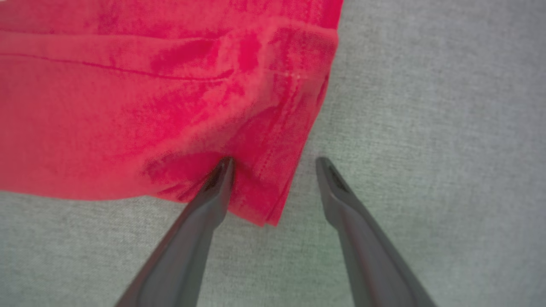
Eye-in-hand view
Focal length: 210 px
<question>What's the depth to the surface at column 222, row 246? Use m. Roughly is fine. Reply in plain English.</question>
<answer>Along the camera's viewing axis, the surface at column 222, row 246 is 0.10 metres out.</answer>
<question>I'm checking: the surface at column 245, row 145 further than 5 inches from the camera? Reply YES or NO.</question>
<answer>NO.</answer>
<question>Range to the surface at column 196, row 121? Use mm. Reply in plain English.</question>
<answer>The surface at column 196, row 121 lies at roughly 89 millimetres from the camera.</answer>
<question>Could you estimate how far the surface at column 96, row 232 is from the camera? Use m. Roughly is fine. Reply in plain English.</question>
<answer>Relative to the camera, the surface at column 96, row 232 sits at a depth of 0.10 metres.</answer>
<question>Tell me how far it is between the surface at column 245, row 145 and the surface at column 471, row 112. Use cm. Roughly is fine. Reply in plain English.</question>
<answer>A straight line from the surface at column 245, row 145 to the surface at column 471, row 112 would be 11 centimetres long.</answer>
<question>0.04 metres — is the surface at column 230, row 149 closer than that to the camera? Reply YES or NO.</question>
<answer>NO.</answer>
